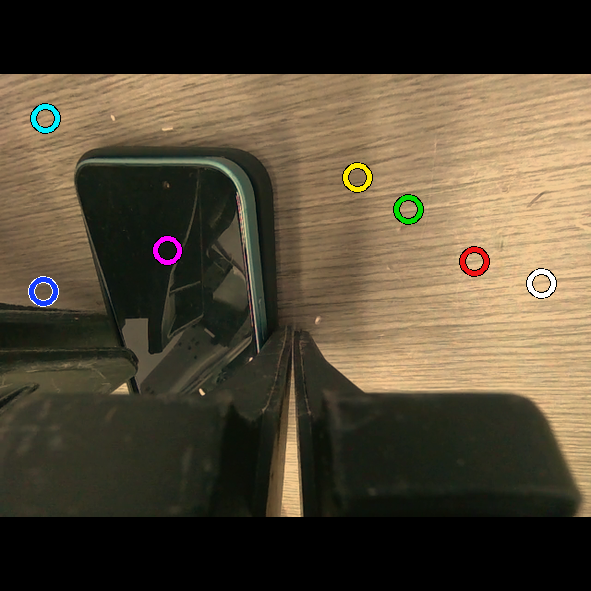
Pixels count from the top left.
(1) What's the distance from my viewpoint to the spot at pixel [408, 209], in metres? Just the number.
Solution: 0.121
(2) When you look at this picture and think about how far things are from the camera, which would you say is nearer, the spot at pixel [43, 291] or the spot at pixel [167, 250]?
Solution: spot at pixel [167, 250]
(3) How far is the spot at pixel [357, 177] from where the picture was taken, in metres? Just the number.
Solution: 0.121
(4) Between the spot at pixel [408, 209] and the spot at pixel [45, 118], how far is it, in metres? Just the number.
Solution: 0.139
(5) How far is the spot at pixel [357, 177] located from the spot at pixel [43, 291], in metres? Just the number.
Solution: 0.160
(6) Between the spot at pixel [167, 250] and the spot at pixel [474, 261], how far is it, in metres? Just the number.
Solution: 0.109
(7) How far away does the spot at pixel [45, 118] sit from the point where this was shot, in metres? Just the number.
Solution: 0.136
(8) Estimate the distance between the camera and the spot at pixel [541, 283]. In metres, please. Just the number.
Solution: 0.122
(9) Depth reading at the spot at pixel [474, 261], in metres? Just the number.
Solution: 0.124
